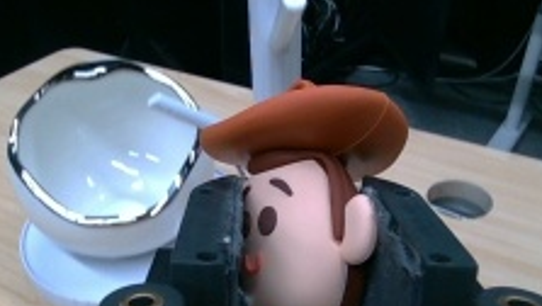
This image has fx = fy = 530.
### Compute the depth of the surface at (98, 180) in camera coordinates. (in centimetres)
39.0

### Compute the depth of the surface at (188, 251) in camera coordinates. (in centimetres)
7.6

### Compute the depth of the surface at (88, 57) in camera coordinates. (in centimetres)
70.0

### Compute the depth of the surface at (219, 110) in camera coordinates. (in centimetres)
55.9

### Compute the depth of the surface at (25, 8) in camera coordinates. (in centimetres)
124.2

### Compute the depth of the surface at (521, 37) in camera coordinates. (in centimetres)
189.5

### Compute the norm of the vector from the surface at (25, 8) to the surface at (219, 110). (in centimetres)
90.4

